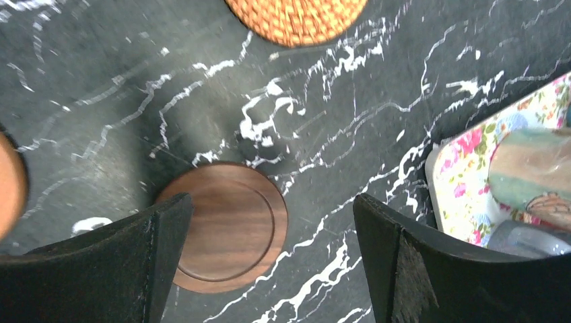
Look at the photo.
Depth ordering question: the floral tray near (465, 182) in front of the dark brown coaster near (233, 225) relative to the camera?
no
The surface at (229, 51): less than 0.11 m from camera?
no
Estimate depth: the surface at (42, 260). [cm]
6.1
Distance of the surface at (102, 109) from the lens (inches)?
6.1
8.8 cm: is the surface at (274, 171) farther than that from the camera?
yes
